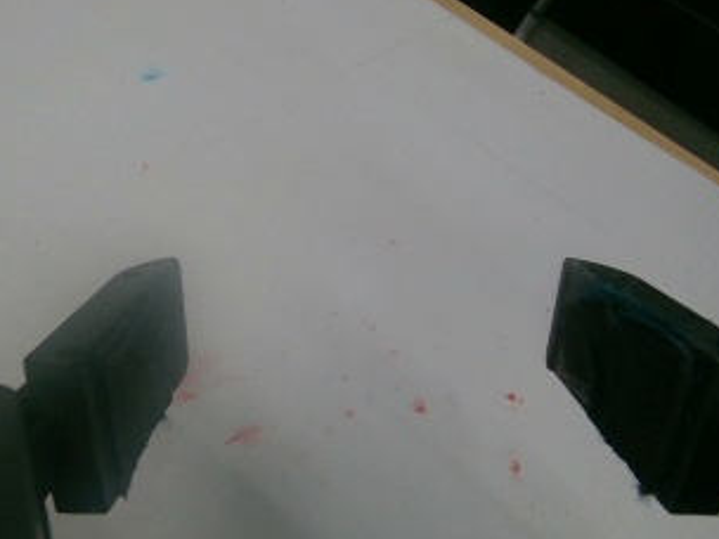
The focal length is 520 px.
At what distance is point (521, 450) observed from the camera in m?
0.175

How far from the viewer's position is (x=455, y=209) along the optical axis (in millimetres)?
246

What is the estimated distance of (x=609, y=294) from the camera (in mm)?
87

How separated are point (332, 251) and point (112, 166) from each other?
87 mm

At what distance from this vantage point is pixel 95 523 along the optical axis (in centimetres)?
11.4

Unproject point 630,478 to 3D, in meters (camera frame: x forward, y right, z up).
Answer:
(0.186, 0.095, -0.074)

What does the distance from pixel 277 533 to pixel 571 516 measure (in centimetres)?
9.6

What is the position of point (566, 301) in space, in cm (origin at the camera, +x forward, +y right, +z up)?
(9.8, 3.8, -0.6)

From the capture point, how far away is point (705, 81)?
4.824 ft

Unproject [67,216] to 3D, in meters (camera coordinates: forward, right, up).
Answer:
(0.162, -0.095, 0.017)

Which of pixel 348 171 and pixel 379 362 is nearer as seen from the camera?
pixel 379 362

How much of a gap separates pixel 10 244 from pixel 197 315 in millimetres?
60

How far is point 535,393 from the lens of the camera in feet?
0.634

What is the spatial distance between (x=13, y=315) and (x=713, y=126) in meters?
1.812

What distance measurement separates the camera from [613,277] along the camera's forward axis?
9.1 centimetres

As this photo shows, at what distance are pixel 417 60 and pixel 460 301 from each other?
192mm

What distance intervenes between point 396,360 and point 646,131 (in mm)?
380

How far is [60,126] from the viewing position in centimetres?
18.4

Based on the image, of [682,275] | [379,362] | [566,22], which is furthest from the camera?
[566,22]

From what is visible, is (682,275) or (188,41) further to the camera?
(682,275)

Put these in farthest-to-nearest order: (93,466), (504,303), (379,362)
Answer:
(504,303), (379,362), (93,466)

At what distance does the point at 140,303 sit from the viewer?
0.077 meters

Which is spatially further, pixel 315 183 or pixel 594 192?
pixel 594 192
